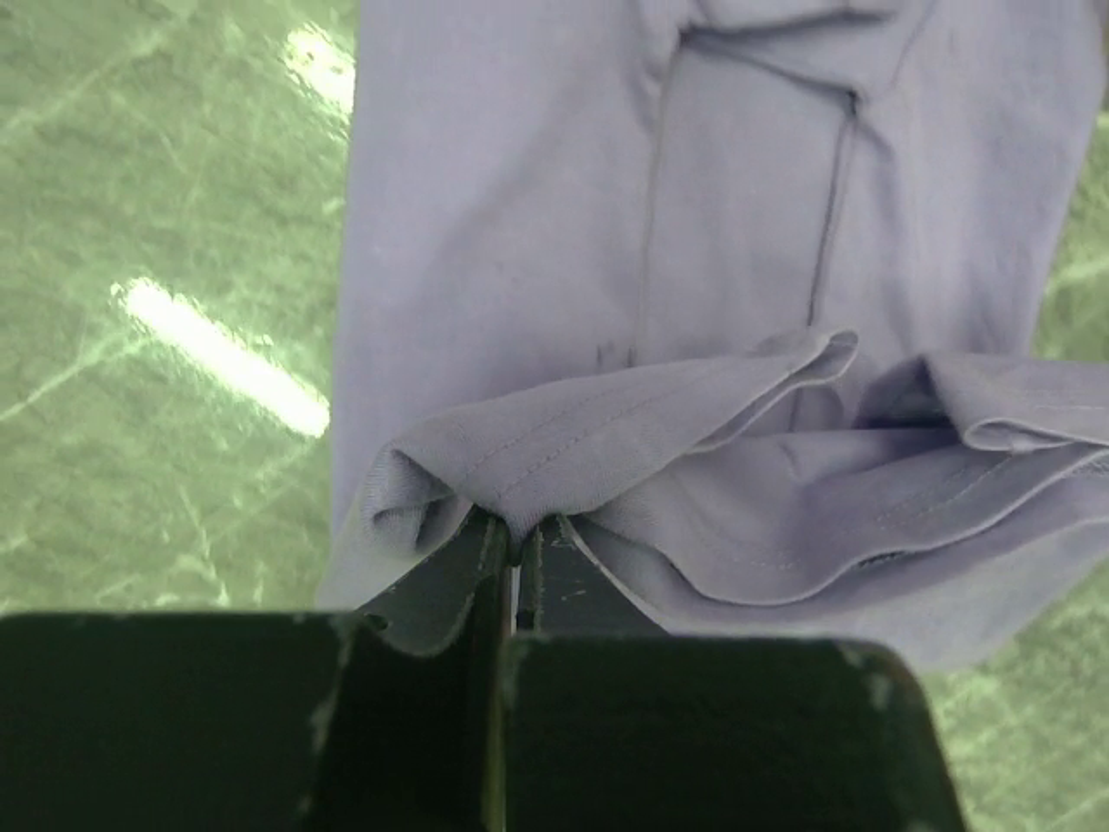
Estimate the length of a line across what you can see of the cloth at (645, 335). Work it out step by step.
Real size ~ 26.0 cm
Opposite edges: (337, 335), (1030, 335)
Size in the image = 1030 - 337 = 693 px
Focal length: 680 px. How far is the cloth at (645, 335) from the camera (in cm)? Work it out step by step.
Distance from the camera = focal length * real size / size in the image = 680 * 26.0 / 693 = 25.5 cm
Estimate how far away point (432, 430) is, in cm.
13.3
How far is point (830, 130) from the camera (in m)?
0.237
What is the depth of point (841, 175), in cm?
24.1
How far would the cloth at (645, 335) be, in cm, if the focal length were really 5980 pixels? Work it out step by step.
Distance from the camera = focal length * real size / size in the image = 5980 * 26.0 / 693 = 224.4 cm
